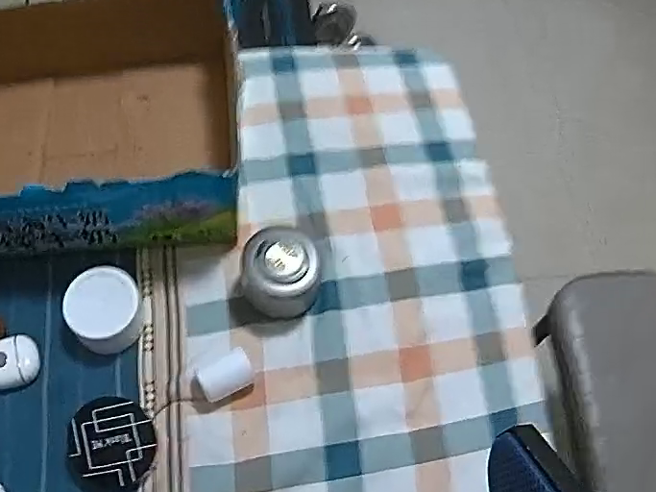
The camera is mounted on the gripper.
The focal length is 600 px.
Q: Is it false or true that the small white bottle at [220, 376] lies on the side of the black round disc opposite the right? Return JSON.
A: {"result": "false"}
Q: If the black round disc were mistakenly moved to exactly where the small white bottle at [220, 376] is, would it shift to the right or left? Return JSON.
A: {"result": "right"}
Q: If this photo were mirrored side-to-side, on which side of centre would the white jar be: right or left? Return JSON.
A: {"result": "right"}
